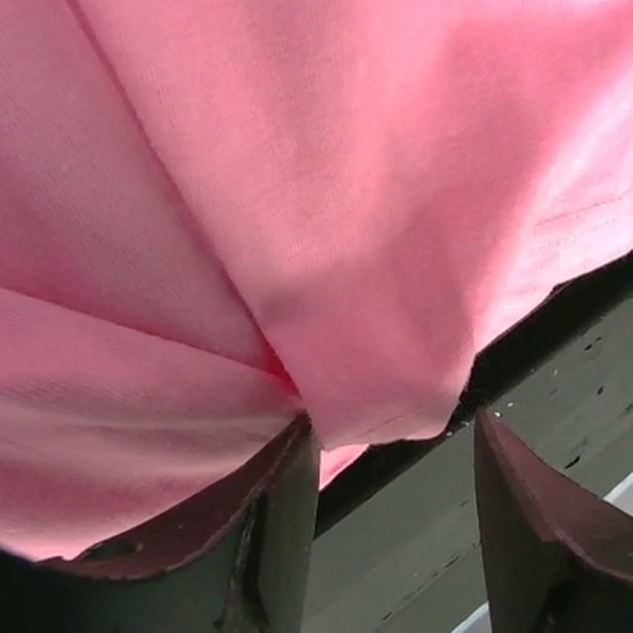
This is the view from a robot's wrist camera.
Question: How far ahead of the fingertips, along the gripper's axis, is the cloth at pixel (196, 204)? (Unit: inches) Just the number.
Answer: 0.3

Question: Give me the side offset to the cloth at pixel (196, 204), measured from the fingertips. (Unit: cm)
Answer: left: 3.4

